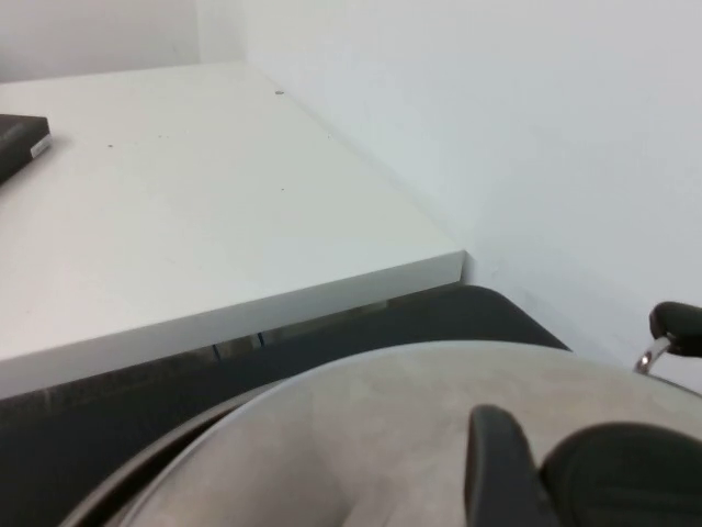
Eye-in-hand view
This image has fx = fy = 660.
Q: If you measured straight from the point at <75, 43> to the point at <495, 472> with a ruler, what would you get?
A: Estimated: 97.8 centimeters.
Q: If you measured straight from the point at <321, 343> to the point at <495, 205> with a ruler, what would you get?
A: Estimated: 16.8 centimeters.
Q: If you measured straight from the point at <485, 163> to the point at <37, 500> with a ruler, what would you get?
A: Estimated: 35.1 centimeters.
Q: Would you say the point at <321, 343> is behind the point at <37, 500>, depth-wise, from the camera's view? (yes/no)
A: yes
